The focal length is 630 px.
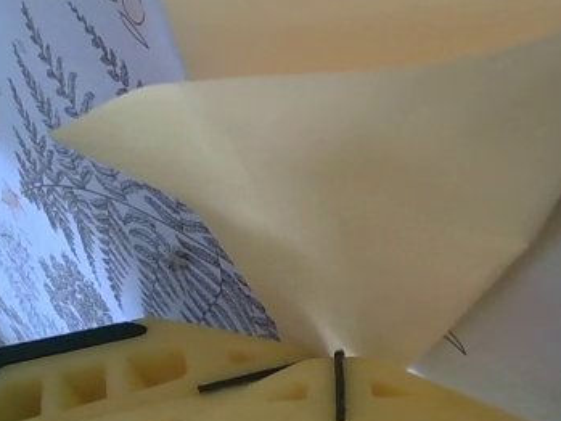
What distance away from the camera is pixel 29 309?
30.6 centimetres

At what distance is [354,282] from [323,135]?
0.074 feet

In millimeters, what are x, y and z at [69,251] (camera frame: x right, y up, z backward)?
(-69, -13, -216)

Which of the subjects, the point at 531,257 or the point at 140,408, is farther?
the point at 140,408

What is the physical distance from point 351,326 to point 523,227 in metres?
0.036

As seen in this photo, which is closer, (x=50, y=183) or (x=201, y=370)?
(x=201, y=370)

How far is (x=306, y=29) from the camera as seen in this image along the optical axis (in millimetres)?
82

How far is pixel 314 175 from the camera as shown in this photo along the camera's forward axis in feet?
0.266

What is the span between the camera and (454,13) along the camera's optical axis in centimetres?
6.4

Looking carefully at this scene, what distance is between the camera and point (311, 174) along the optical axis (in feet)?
0.267

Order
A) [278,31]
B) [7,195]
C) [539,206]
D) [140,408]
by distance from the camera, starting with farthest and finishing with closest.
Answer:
[7,195] > [140,408] > [278,31] > [539,206]

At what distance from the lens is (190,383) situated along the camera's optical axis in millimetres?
113

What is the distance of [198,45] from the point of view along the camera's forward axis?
10.3 centimetres

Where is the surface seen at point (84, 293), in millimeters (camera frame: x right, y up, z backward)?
(-67, -28, -226)

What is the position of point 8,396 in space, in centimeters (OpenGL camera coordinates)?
(-4.7, -3.2, -11.6)

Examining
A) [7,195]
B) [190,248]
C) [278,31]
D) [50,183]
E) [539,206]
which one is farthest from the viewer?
[7,195]

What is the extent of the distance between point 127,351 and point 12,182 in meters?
0.139

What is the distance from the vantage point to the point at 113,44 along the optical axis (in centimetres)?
13.0

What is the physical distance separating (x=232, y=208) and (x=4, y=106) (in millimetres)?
140

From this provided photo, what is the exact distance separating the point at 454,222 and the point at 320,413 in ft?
0.088

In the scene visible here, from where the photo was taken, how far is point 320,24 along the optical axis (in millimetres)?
80

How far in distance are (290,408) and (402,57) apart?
0.142ft

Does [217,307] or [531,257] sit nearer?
[531,257]
